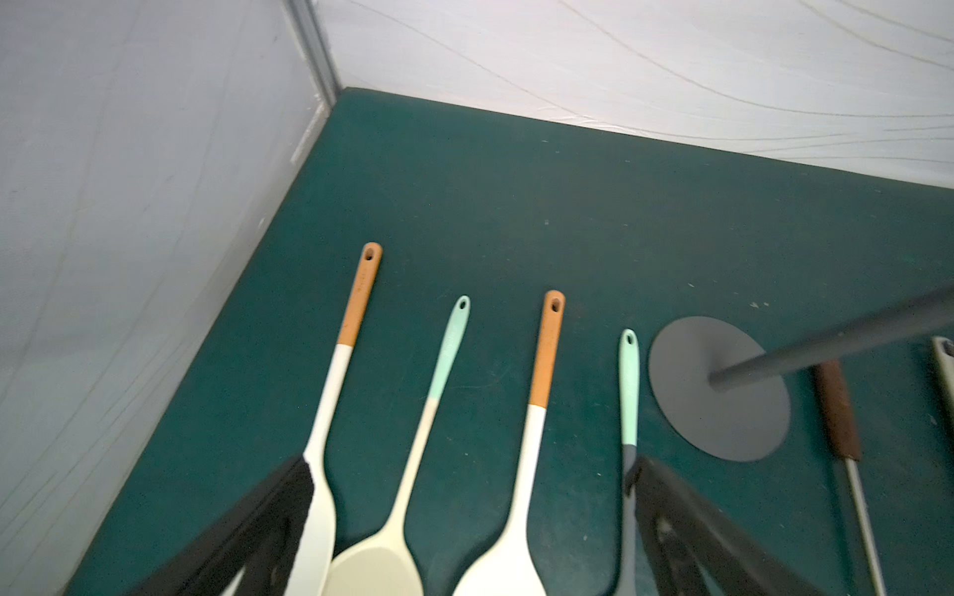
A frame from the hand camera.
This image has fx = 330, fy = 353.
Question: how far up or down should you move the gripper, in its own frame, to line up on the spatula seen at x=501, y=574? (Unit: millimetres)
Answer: down: 237mm

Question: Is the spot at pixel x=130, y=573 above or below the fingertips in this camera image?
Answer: below

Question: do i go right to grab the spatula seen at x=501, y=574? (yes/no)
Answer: yes

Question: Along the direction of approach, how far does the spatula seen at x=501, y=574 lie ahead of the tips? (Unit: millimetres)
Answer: 85mm

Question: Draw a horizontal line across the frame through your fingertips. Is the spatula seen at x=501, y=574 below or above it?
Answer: below

